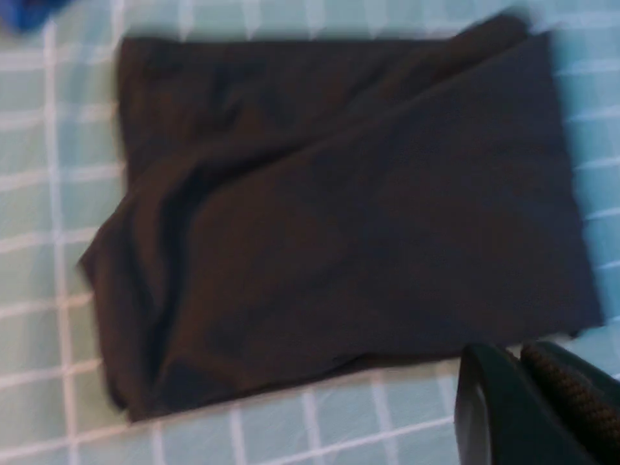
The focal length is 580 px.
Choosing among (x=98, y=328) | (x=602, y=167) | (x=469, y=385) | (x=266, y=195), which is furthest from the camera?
(x=602, y=167)

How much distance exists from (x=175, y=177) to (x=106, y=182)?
0.060 metres

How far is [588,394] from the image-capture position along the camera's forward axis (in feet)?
0.314

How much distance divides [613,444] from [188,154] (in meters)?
0.311

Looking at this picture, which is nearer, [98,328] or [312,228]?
[98,328]

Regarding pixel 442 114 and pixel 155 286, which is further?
pixel 442 114

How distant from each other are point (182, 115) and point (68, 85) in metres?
0.080

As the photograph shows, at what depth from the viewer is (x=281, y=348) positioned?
35.5cm

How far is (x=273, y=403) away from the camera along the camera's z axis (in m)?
0.366

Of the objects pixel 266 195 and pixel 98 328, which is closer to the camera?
pixel 98 328

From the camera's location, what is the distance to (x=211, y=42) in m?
0.410

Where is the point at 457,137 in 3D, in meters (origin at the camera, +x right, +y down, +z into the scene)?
(0.099, -0.064, 0.398)

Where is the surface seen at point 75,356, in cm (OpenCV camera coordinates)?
(-14.2, 7.5, 34.9)

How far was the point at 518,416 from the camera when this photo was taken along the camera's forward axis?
0.302 ft

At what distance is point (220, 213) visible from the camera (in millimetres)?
358

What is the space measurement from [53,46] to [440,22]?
28.7 centimetres

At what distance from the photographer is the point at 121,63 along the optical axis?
1.256ft

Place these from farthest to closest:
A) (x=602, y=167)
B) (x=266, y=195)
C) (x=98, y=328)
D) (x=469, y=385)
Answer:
(x=602, y=167)
(x=266, y=195)
(x=98, y=328)
(x=469, y=385)

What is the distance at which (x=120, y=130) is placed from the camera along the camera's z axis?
0.382 m

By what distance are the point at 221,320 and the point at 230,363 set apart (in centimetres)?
2.6

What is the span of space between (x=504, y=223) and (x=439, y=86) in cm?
10.2

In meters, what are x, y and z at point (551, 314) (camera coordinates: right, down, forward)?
(0.163, 0.056, 0.401)

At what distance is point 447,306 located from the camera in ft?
1.264
